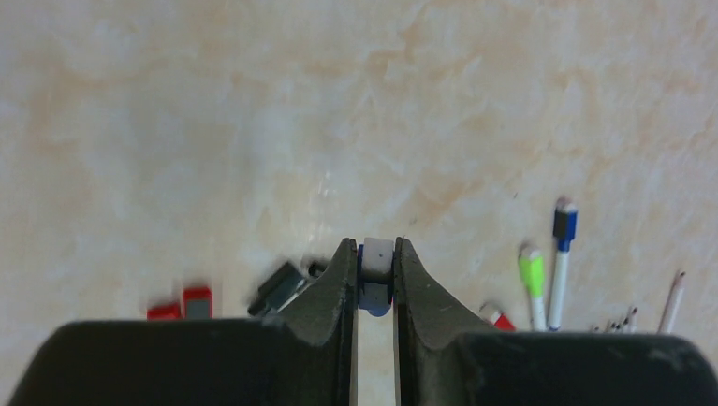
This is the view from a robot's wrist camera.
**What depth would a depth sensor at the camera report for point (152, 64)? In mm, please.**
179

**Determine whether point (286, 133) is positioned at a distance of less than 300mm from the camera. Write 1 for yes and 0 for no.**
1

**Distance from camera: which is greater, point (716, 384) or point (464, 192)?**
point (464, 192)

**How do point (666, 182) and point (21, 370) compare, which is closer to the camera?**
point (21, 370)

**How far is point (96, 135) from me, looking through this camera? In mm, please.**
176

